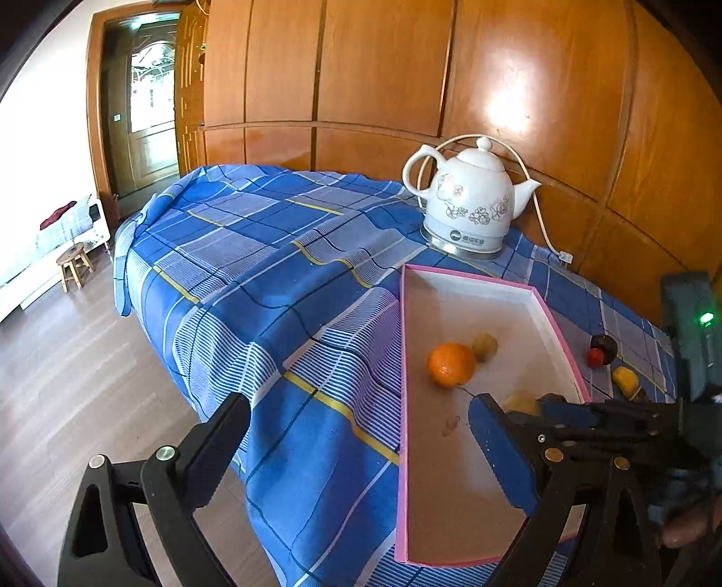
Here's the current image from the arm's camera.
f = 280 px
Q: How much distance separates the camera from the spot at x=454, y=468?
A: roughly 176 millimetres
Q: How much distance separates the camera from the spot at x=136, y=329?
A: roughly 904 millimetres
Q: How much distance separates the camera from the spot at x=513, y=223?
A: roughly 527 millimetres
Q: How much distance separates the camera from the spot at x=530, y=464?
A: roughly 61 millimetres
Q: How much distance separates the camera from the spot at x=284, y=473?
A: roughly 176 millimetres
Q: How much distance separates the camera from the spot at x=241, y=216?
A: roughly 489 millimetres
